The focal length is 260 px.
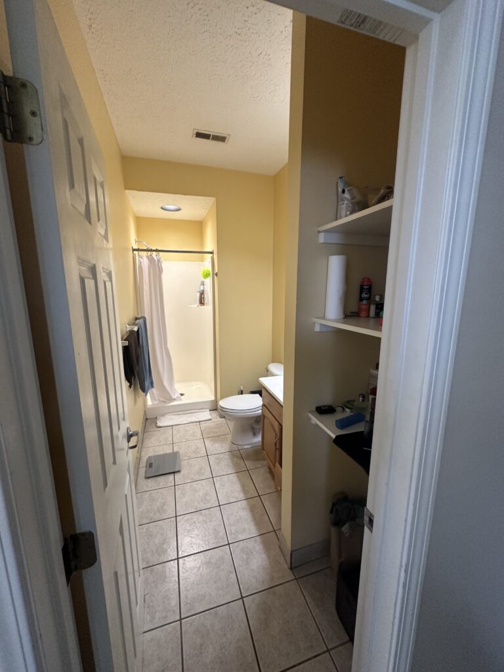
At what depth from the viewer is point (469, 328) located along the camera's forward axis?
0.55m

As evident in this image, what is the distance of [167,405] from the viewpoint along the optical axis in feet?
10.4

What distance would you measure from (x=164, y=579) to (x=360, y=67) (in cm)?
264

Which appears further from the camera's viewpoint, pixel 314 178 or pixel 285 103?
pixel 285 103

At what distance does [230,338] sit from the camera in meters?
2.98

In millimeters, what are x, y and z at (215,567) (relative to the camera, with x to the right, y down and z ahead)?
(-201, 1280, 1458)

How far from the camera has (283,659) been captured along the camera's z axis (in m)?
1.10

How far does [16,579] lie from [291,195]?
4.64ft

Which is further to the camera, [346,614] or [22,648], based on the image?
[346,614]

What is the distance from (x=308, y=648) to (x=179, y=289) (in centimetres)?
344

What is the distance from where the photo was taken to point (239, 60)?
1.44 metres

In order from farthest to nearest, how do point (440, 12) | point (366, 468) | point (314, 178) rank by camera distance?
1. point (314, 178)
2. point (366, 468)
3. point (440, 12)

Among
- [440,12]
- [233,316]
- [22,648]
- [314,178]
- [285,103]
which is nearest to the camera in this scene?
[22,648]

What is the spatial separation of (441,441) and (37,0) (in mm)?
1097

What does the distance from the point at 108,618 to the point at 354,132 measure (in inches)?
72.8

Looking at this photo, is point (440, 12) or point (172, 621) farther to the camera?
point (172, 621)

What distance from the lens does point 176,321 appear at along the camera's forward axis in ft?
12.2

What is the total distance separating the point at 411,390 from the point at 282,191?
2.64 m

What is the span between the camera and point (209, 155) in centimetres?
243

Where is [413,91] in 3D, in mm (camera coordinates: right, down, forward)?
(332, -502, 543)

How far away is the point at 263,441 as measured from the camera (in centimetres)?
218

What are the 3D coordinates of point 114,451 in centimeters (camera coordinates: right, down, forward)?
(-45, 38, 86)

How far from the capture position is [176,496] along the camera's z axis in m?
1.96
